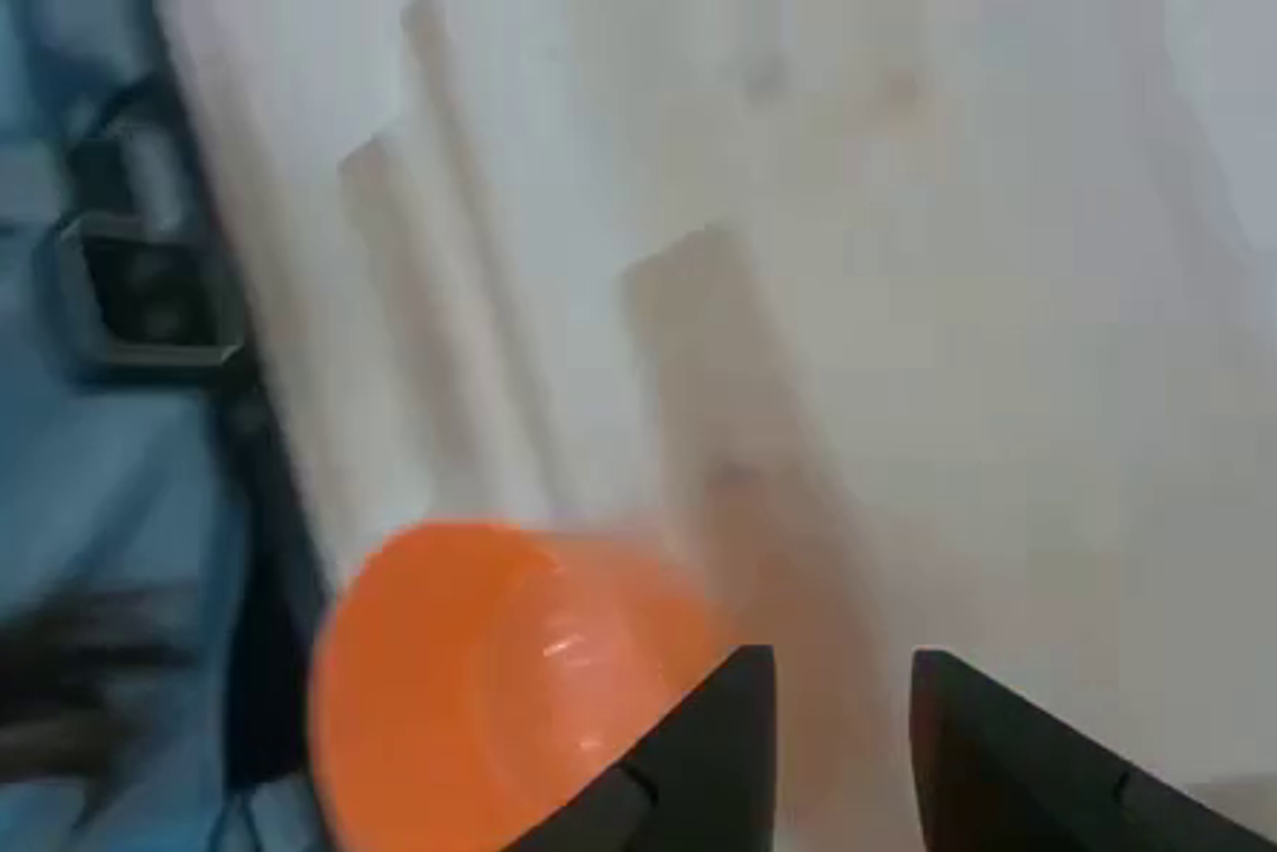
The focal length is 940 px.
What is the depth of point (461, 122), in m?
0.266
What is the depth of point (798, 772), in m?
0.238
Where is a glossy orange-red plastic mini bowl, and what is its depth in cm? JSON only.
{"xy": [516, 646], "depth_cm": 27.1}
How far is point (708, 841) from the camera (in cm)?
6.3
